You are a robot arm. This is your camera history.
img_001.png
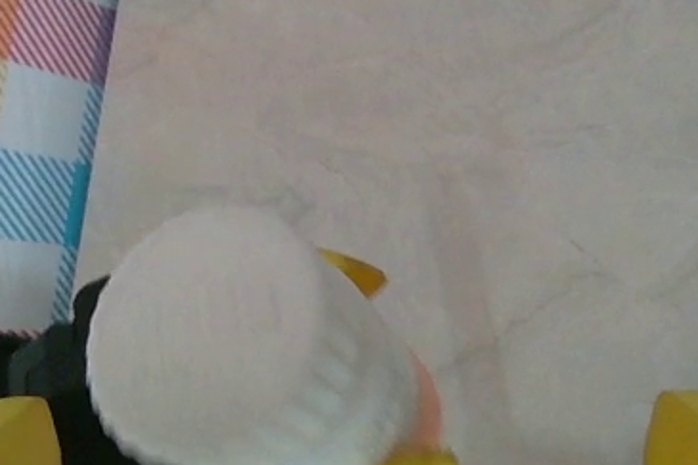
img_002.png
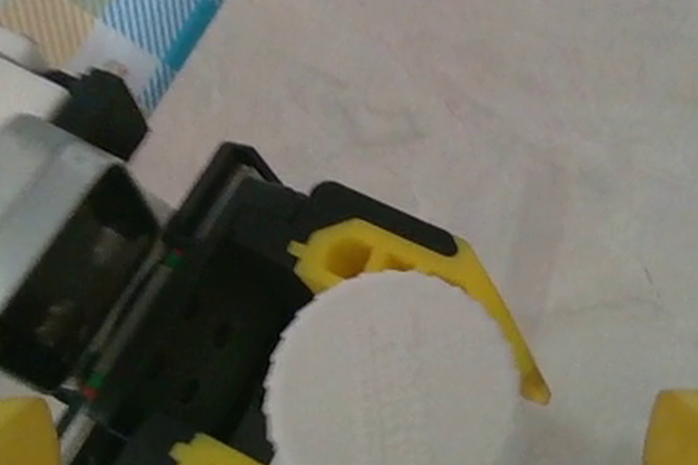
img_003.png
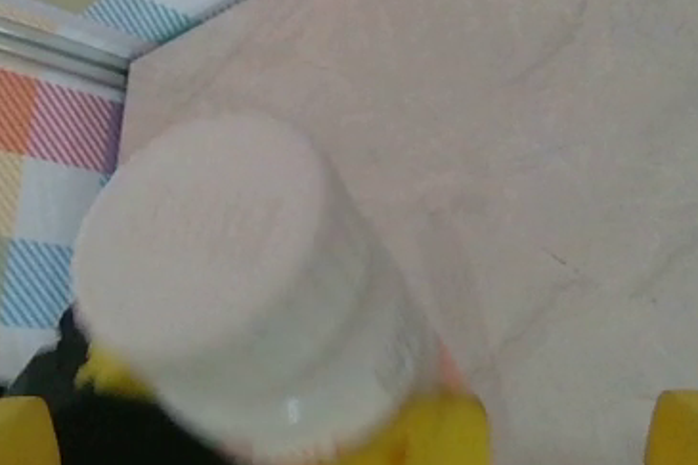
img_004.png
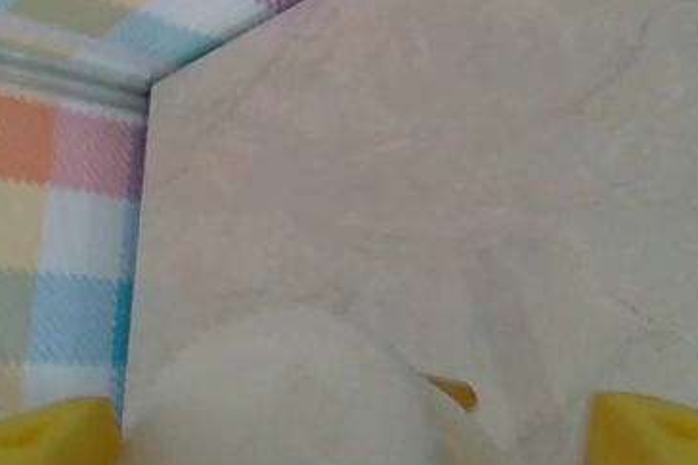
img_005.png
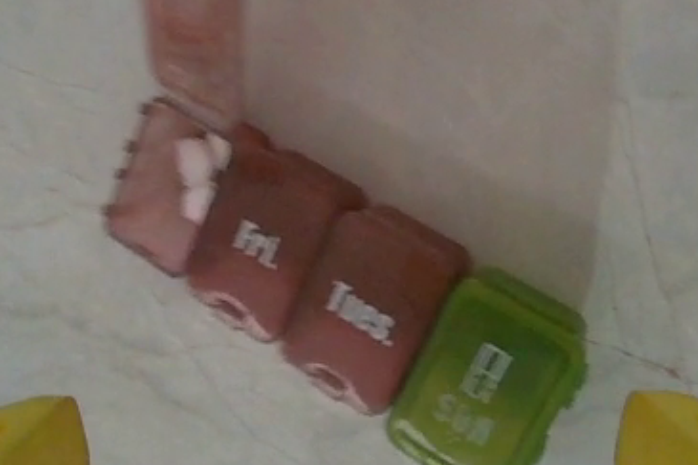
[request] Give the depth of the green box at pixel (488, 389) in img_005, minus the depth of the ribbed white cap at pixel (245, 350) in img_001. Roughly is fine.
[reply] 4 centimetres
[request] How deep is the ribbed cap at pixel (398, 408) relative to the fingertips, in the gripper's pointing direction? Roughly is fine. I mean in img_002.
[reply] 2 centimetres
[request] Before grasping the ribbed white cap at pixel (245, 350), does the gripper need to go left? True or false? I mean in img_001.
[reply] true
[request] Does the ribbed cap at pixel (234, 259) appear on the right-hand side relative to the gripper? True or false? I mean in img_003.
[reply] false
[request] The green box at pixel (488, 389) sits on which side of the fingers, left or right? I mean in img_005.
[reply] right
